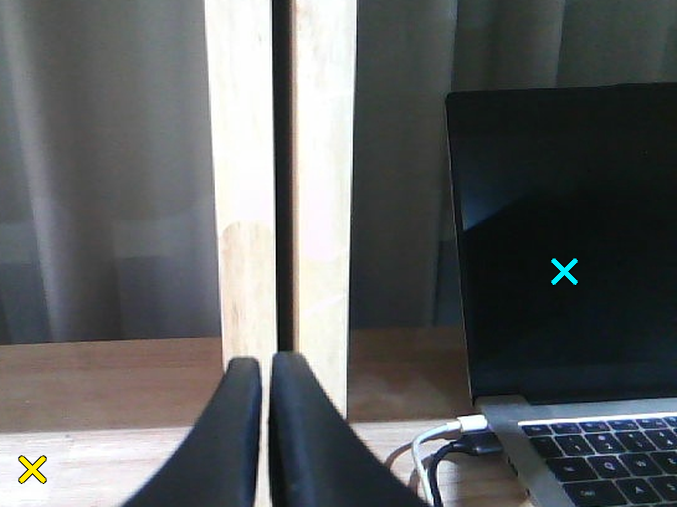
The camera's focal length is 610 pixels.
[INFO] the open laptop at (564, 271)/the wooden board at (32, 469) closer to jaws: The wooden board.
